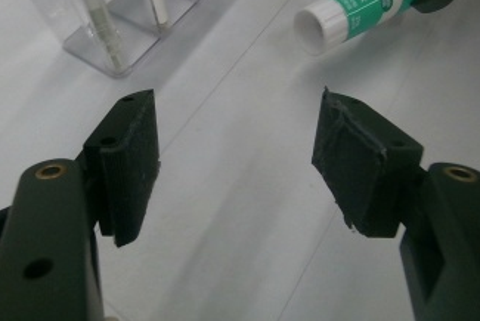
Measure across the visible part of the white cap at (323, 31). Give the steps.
Real span ~ 2.3 cm
Edge pixels: (311, 5), (331, 46)
Span in the image = sqrt((331 - 311)**2 + (46 - 5)**2) = 46 px
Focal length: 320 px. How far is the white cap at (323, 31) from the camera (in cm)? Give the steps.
Depth = focal length * real span / span in the image = 320 * 2.3 / 46 = 16.0 cm
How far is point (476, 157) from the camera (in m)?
0.163
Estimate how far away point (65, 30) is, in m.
0.217
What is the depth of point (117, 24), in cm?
22.5
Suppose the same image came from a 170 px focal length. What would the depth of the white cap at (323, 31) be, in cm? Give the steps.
Depth = focal length * real span / span in the image = 170 * 2.3 / 46 = 8.5 cm
